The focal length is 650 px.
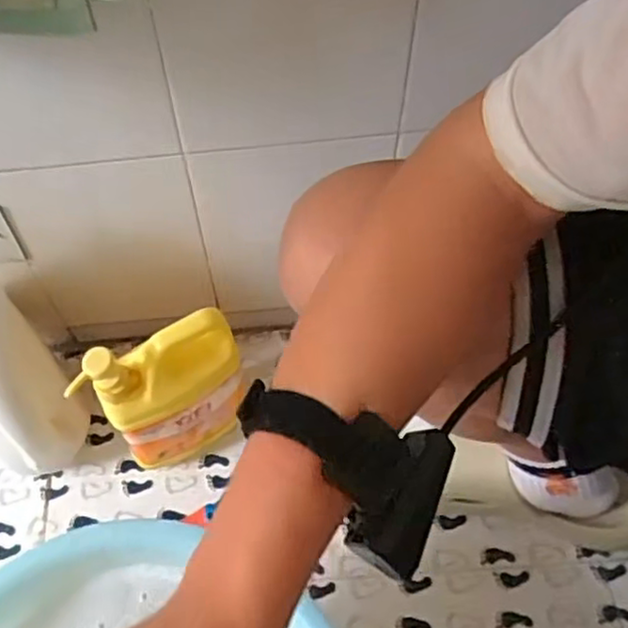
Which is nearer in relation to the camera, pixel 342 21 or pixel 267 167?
pixel 342 21

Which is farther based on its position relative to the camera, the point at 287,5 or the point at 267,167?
the point at 267,167

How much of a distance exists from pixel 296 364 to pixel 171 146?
13.74 inches

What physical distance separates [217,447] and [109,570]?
0.287 m

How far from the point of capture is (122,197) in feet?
2.122

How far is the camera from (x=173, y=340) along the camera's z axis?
63.8 cm

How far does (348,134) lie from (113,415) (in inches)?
14.04

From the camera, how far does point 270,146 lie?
0.608 meters

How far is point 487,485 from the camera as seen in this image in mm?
736

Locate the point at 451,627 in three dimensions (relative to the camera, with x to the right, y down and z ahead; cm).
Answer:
(13.5, 31.6, 74.7)

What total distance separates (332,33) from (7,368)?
1.483 feet

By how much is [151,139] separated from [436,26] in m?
0.268

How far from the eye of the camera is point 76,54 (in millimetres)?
458

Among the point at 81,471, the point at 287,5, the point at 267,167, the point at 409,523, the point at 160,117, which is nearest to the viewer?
the point at 409,523

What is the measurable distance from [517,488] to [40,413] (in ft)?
1.617

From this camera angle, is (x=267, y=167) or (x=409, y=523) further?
(x=267, y=167)

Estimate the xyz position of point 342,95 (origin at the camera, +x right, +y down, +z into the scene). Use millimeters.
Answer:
(24, -200, 575)

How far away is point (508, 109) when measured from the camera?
296 millimetres

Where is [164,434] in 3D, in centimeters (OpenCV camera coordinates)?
(-16.7, 12.7, 71.9)

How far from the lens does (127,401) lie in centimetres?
63.9

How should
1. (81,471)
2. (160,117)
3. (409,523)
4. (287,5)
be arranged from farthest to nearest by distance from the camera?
(81,471)
(160,117)
(287,5)
(409,523)

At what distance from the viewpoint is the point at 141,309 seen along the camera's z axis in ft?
2.713

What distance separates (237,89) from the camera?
0.549 meters
